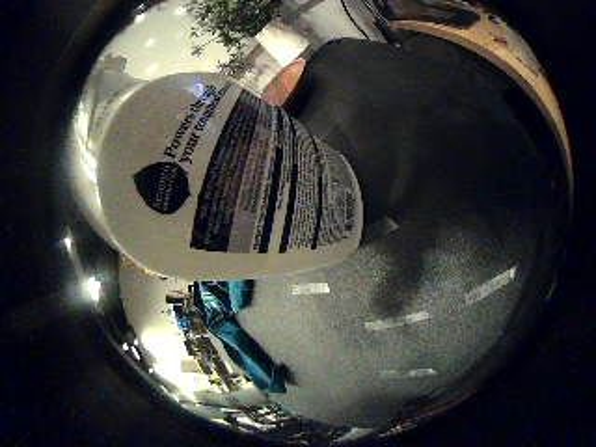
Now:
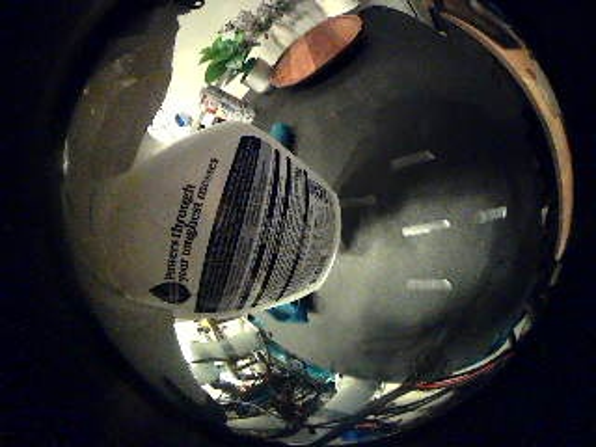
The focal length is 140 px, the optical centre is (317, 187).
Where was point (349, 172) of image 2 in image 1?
hidden
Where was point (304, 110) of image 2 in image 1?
hidden
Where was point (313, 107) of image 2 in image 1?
hidden
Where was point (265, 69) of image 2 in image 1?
hidden
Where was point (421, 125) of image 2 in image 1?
[377, 179]
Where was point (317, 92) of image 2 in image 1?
hidden
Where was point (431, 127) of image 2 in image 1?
[390, 178]
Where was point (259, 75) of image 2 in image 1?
hidden
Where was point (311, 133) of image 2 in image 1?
hidden
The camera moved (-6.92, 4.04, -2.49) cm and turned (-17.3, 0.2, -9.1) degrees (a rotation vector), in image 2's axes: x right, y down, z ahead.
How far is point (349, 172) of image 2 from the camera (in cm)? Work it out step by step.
Same point in image 1: hidden, so can't triangulate
Depth ≈ 18.1 cm
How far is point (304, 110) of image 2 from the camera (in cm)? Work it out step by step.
Same point in image 1: hidden, so can't triangulate
Depth ≈ 25.7 cm
